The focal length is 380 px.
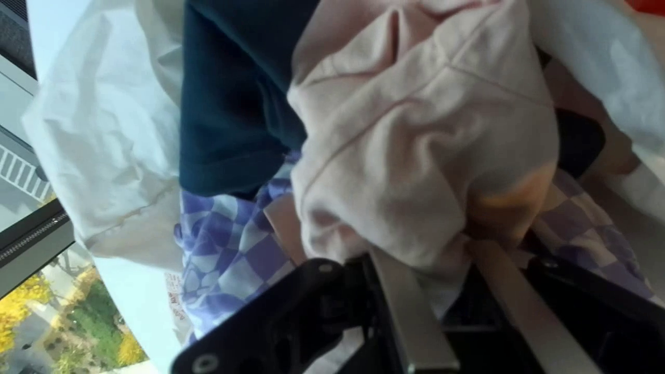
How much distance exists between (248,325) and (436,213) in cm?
6.2

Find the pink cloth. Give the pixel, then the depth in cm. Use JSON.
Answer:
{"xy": [415, 135], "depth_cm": 11.3}

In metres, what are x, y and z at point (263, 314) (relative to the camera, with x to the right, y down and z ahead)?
(-0.018, 0.031, 0.095)

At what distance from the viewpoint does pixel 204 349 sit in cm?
8.3

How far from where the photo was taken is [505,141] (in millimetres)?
113

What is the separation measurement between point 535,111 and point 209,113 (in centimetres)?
12.2

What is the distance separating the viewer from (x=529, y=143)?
113 millimetres

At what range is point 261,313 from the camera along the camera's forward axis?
3.74 inches

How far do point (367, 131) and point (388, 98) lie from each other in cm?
1.2

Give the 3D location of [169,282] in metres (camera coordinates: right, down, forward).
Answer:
(-0.127, 0.072, 0.293)

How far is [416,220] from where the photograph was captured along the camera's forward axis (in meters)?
0.113

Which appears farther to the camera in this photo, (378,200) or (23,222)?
(23,222)

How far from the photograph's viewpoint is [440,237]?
0.115 meters

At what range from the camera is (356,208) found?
4.53 inches

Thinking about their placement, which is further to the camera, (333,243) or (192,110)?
(192,110)

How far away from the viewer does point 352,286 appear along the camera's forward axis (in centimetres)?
11.8

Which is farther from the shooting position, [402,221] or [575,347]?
[402,221]

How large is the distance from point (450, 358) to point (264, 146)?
12.3cm
